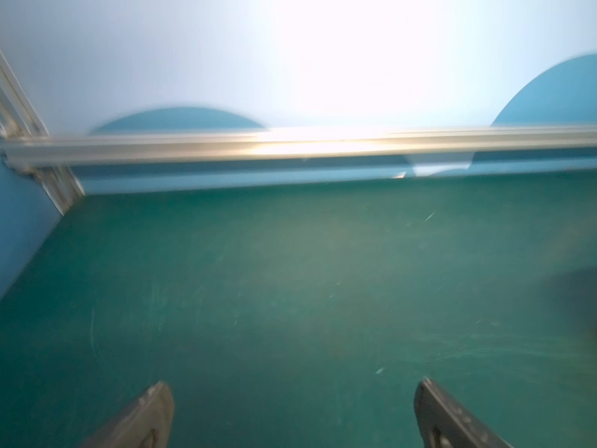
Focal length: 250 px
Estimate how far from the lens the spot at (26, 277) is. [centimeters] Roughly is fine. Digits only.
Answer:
27
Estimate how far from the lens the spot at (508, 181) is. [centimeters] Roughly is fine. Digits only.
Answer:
46
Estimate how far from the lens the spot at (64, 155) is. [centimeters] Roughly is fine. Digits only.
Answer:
34
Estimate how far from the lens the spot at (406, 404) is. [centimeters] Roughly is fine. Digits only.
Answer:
20
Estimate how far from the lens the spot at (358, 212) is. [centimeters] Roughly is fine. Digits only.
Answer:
37
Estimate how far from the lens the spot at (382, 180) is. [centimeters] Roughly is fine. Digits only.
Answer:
44
